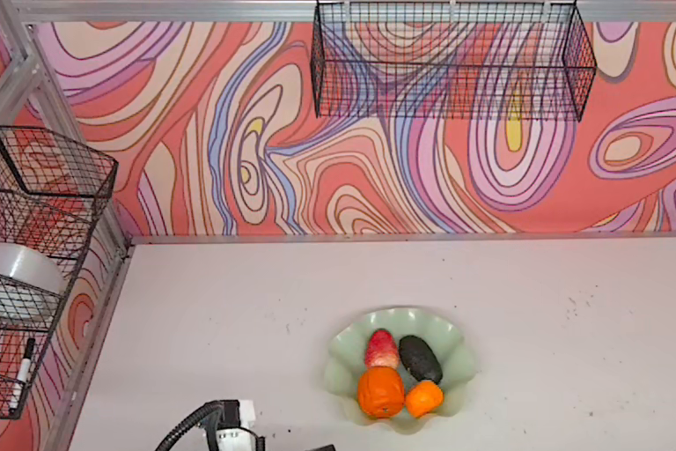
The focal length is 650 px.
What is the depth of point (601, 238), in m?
1.29
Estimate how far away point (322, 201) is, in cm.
122.1
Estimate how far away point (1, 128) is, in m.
0.83
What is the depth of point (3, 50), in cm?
93.1
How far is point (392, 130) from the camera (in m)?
1.11
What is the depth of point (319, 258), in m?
1.26
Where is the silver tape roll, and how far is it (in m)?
(7, 270), 0.757 m
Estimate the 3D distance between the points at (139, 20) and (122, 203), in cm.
36.5
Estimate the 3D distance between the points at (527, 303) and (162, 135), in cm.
69.7
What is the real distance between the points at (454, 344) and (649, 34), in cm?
56.3
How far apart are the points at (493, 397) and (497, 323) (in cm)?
14.1
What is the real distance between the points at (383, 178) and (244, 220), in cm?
28.7
